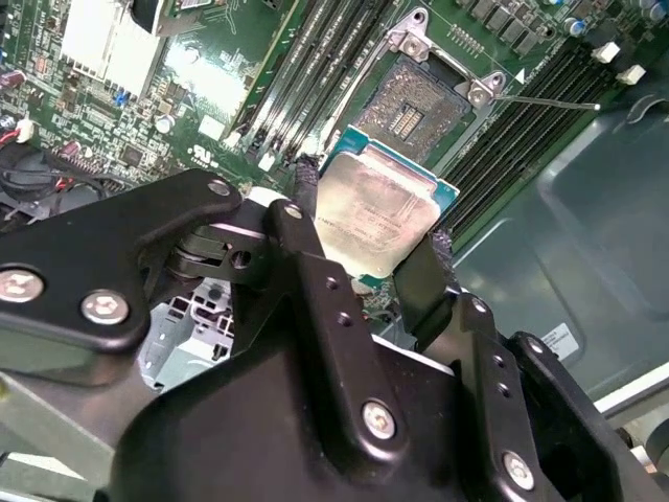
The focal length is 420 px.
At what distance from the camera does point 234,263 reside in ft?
0.343

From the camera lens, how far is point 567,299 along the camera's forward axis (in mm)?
200

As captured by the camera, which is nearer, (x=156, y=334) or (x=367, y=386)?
(x=367, y=386)

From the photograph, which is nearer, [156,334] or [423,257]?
[423,257]

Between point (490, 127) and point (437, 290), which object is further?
point (490, 127)

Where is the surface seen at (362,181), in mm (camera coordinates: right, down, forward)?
(10, -22, 136)

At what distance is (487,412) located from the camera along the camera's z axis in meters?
0.076

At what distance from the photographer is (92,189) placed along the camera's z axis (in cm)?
29.1

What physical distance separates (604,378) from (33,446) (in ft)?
0.608

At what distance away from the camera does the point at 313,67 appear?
0.226 meters

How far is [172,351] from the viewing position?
0.250 m

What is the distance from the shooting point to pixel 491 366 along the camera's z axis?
90 mm

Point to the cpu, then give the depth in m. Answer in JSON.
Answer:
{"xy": [383, 209], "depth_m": 0.141}

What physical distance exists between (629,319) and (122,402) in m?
0.187

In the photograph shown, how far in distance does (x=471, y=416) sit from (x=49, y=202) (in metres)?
0.293

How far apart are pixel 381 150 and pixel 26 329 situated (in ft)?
0.356

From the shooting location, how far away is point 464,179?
0.862 ft

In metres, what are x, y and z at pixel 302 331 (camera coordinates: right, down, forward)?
(-0.006, 0.015, 0.077)
